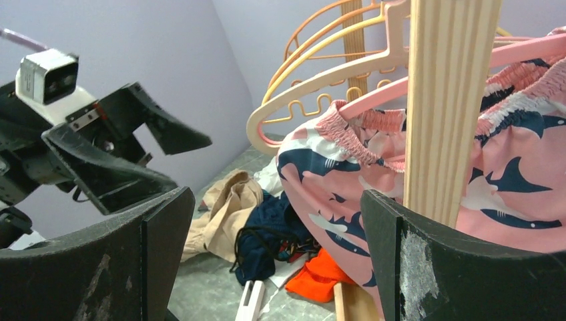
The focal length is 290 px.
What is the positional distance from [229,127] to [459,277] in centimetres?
112.0

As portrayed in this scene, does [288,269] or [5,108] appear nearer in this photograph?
[5,108]

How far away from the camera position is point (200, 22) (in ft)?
3.181

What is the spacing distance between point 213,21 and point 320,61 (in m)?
0.430

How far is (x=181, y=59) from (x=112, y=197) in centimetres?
76.5

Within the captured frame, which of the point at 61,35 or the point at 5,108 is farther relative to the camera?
the point at 61,35

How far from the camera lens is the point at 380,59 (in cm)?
33.4

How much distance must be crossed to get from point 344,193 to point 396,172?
6.5 centimetres

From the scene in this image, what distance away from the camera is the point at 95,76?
2.499 feet

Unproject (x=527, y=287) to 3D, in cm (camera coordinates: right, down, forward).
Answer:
(4.1, 2.2, 5.0)

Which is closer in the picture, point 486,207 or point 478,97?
point 478,97

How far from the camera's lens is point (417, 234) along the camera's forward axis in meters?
0.085

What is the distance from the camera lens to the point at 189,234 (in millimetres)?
814

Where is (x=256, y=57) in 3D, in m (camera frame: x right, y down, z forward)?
(-0.113, -0.361, 1.033)

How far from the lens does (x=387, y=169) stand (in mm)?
330

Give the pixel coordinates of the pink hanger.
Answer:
[381,95]

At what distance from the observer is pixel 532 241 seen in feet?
1.087

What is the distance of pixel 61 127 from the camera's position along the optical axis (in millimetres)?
267
